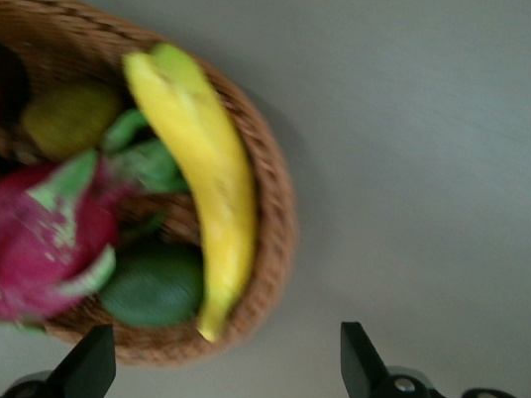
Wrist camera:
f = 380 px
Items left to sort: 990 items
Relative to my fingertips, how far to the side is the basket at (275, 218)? Right 2.7 cm.
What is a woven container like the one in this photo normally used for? Holding or carrying items
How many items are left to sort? There are 990 items left to sort.
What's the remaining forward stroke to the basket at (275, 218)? Around 9.0 cm.
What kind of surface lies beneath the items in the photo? A plain, light grey surface
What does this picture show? A woven brown basket holding a yellow banana, a pink dragon fruit and other green and dark fruit sits on a plain grey surface, with dark gripper fingers at the bottom edge.
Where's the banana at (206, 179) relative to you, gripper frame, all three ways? Left 1.7 cm, up 5.7 cm, forward 8.2 cm.
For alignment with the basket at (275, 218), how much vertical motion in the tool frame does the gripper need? Up 3.1 cm.
